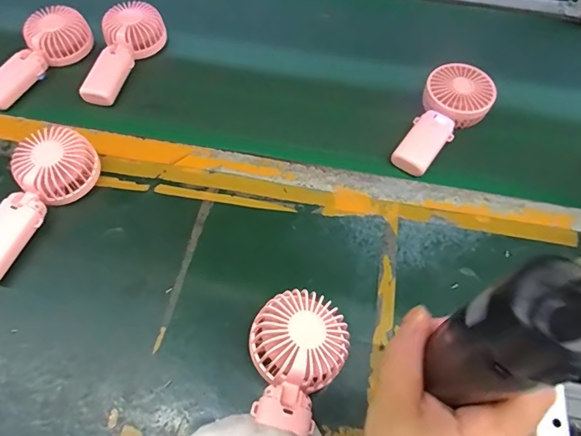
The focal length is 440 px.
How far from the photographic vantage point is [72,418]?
38.9 cm

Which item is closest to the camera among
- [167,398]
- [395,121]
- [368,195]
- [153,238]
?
[167,398]

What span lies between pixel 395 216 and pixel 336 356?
0.626ft

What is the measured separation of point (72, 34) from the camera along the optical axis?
24.15 inches

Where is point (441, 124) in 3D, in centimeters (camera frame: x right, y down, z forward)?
(19.4, -12.0, 57.3)

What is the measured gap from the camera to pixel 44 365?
1.349 ft

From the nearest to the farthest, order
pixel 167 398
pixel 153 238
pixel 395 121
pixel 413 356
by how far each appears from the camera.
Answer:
pixel 413 356 → pixel 167 398 → pixel 153 238 → pixel 395 121

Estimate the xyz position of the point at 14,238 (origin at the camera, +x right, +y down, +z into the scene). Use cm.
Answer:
(-28.6, 2.1, 45.4)

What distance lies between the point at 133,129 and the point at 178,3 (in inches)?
10.43

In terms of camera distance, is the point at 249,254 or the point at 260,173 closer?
the point at 249,254

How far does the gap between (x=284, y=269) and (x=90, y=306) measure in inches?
7.94

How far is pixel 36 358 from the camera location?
41.5 cm

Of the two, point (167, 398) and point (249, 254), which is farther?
point (249, 254)

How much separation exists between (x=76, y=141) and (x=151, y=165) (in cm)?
8.7

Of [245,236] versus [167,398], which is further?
[245,236]

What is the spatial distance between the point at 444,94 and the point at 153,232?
411 mm

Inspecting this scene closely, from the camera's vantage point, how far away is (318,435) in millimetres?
368

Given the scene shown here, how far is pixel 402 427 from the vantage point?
8.99 inches

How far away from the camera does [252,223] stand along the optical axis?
50.7cm

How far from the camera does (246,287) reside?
18.33 inches

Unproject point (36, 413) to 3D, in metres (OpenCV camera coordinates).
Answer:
(-0.223, 0.172, 0.388)

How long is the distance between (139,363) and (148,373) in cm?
1.3

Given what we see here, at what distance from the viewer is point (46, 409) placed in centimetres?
39.0
